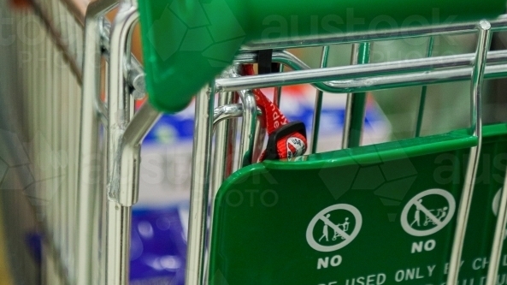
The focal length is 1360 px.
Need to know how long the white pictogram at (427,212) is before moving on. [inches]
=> 1.1 inches.
